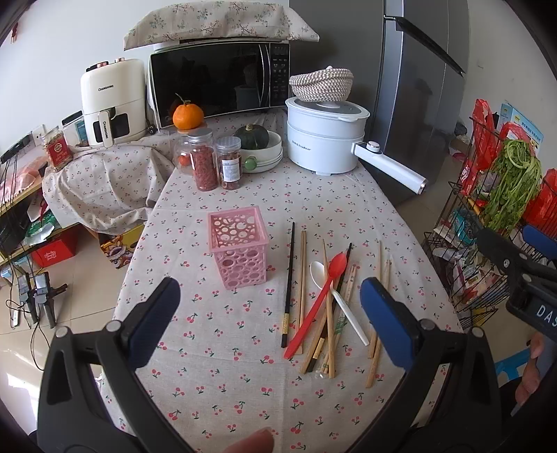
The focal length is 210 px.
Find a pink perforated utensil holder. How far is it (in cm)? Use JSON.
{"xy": [238, 252], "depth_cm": 26.9}
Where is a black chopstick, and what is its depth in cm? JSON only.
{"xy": [289, 284], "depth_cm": 32.5}
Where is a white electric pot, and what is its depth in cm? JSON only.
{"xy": [326, 139], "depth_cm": 48.6}
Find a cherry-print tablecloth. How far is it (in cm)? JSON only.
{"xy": [223, 352], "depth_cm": 24.3}
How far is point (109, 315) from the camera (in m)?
0.533
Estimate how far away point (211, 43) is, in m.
0.446
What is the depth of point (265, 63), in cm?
55.1
